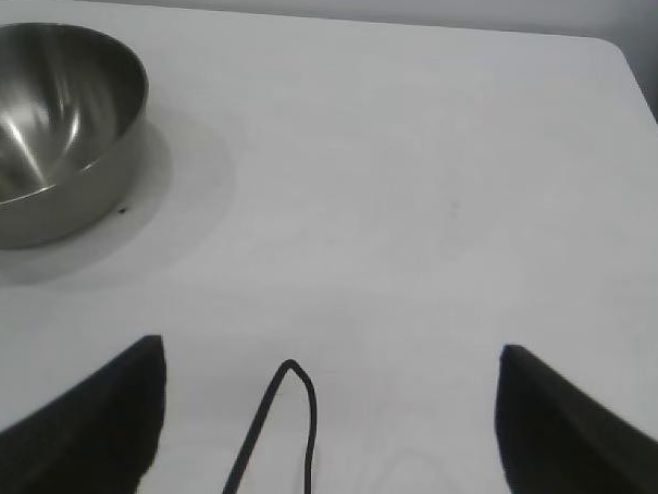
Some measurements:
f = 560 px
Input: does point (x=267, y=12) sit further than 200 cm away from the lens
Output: No.
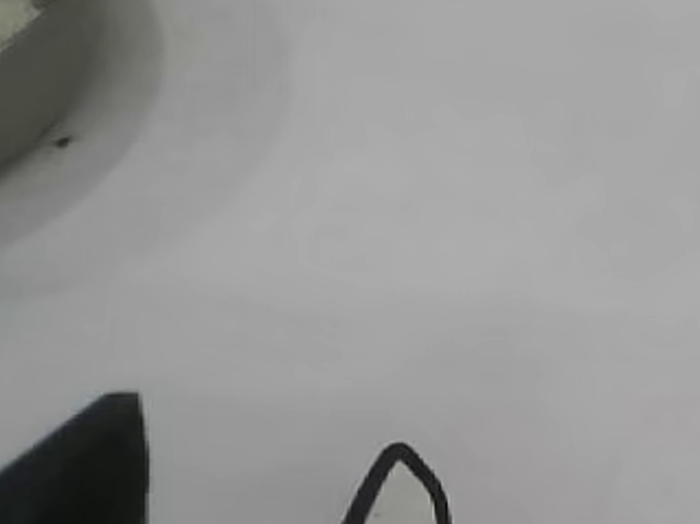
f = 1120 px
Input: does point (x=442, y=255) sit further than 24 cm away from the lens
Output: Yes.
